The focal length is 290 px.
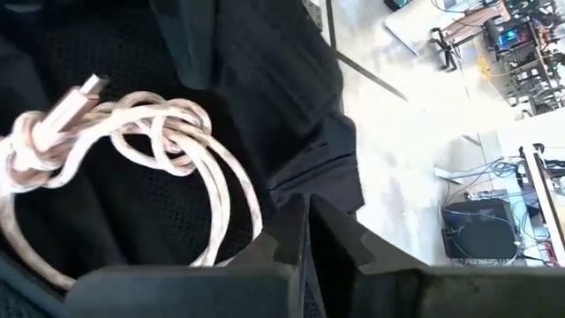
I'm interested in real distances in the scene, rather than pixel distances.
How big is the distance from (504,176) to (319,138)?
3.01 metres

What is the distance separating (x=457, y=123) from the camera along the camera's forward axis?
323.3 centimetres

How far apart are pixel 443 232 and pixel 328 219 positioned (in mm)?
2763

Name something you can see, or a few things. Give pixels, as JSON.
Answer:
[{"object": "coiled pinkish-white cable", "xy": [132, 140]}]

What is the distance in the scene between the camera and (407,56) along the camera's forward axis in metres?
2.81

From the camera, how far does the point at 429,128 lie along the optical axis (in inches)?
107.29

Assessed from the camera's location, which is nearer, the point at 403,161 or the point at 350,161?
the point at 350,161

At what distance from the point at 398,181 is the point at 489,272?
7.452 feet

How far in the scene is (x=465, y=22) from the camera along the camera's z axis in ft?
9.93

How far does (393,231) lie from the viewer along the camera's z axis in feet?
6.32

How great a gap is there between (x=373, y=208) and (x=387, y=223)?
0.17 m

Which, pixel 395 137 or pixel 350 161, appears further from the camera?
pixel 395 137

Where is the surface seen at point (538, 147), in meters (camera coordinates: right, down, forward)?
(2.023, -0.093, 2.226)

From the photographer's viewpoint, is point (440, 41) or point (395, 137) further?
point (440, 41)

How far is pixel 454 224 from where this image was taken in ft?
7.85

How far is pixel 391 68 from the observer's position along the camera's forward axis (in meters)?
2.53

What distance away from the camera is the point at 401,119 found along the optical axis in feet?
7.90

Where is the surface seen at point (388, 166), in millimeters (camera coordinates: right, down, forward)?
(790, 56, 2097)
